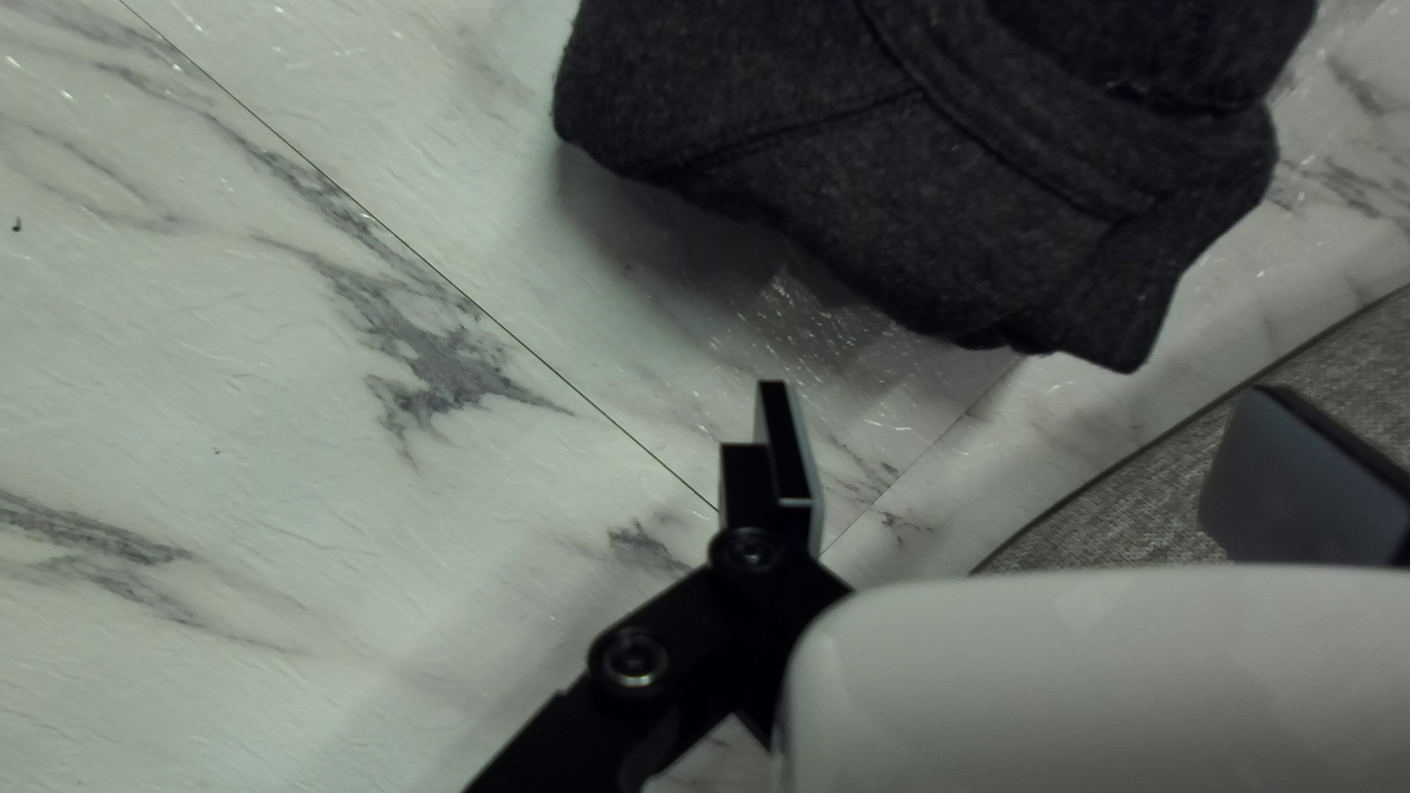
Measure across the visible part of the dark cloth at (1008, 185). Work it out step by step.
True span ≈ 15.6 cm
Edge pixels: (658, 185), (1266, 185)
Span in the image = 1266 - 658 = 608 px
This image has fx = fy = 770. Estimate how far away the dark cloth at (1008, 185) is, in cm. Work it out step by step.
Distance = focal length × true span / span in the image = 770 × 15.6 / 608 = 19.8 cm
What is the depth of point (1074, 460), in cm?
30.4
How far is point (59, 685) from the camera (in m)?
0.249
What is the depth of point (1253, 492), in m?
0.138
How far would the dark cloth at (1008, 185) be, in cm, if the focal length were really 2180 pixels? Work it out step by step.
Distance = focal length × true span / span in the image = 2180 × 15.6 / 608 = 55.9 cm
